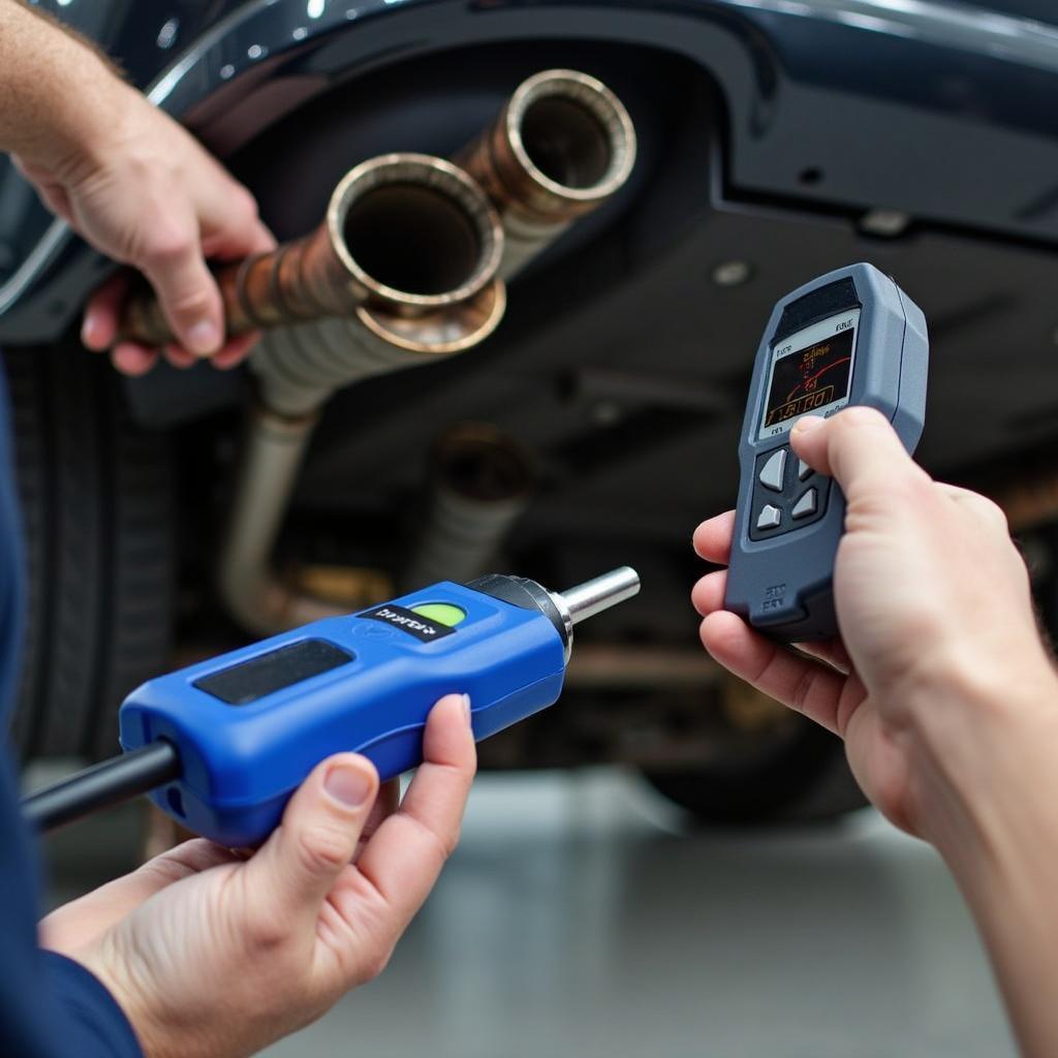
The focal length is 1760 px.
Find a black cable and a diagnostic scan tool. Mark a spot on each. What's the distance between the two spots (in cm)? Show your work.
Black cable: at (101, 786), depth ≈ 63.8 cm
Diagnostic scan tool: at (788, 389), depth ≈ 79.8 cm
Gap across the image ≈ 31.4 cm
Depth gap = 79.8 − 63.8 = 16.0 cm
Total distance = √(gap across the image² + depth gap²) = √(31.4² + 16.0²) = 35.2 cm
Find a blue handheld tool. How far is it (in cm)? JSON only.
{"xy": [333, 702], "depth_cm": 66.0}
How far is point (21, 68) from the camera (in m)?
0.917
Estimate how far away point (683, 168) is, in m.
1.013
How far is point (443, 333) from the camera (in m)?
0.948
